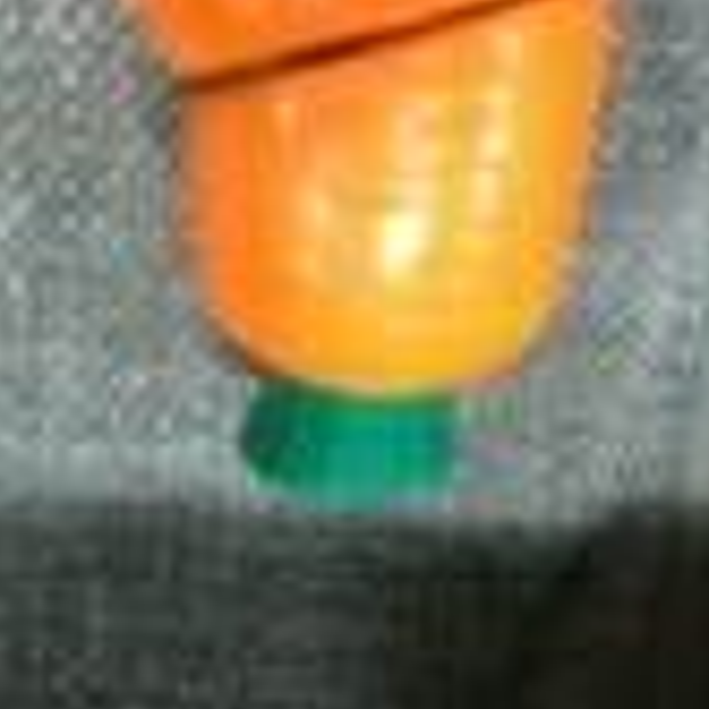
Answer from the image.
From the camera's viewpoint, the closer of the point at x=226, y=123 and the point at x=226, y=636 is the point at x=226, y=123.
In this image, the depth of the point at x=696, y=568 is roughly 152mm.
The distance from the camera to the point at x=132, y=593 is 145mm.
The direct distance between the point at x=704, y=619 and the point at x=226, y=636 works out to 57mm.
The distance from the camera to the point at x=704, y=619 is 155mm.
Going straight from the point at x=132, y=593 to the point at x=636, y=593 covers 59mm.
